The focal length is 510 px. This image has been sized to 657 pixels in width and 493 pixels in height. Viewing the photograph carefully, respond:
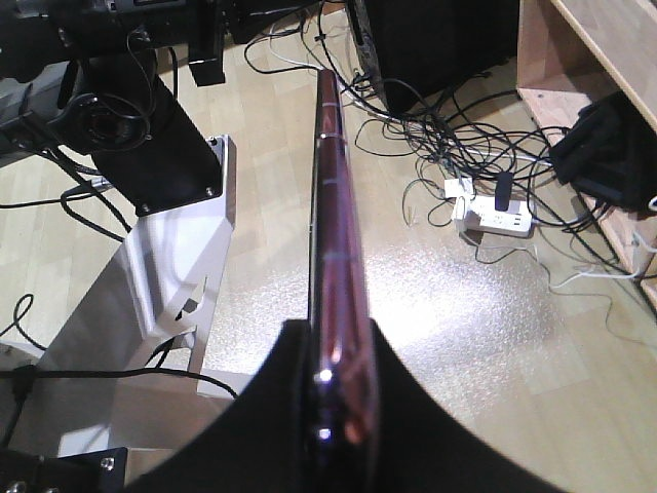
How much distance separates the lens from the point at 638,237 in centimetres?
104.1

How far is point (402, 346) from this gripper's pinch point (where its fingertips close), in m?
1.073

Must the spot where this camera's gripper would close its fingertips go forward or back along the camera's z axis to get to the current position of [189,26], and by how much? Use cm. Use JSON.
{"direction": "forward", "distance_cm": 20.9}

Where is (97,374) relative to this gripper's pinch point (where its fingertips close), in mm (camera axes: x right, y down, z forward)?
(-188, 84, 287)

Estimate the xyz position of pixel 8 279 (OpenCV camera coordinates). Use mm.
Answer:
(-1006, 148, 1580)

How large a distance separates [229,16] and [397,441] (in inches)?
13.61

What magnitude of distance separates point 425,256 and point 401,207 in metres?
0.164

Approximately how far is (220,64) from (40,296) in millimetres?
1444

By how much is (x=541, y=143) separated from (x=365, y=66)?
576mm

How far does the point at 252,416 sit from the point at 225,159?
48.2 cm

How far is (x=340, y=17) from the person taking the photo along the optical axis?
189.6 centimetres

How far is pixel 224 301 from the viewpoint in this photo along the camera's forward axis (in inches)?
52.76

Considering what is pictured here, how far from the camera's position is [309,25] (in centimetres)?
192.8

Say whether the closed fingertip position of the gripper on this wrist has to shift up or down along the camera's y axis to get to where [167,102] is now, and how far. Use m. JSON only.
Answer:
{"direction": "up", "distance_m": 0.143}

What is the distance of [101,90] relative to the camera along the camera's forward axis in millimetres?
396

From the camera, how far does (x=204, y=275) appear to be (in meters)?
0.534

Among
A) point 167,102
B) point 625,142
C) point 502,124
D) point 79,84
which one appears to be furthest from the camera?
point 502,124

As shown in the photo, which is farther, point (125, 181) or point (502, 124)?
point (502, 124)

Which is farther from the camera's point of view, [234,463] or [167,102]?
[167,102]

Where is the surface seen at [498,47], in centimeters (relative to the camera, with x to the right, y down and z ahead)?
(47.9, -53.4, 147.7)

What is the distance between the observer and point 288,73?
5.881 feet

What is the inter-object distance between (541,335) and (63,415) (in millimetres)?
949

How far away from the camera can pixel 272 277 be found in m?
1.337

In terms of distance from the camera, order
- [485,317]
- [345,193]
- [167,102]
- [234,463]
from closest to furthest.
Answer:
1. [234,463]
2. [345,193]
3. [167,102]
4. [485,317]

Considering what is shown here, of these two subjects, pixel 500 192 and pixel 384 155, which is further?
pixel 384 155

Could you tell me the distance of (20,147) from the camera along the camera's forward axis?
0.426m

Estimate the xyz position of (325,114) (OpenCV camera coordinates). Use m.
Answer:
(-0.002, -0.037, 0.158)
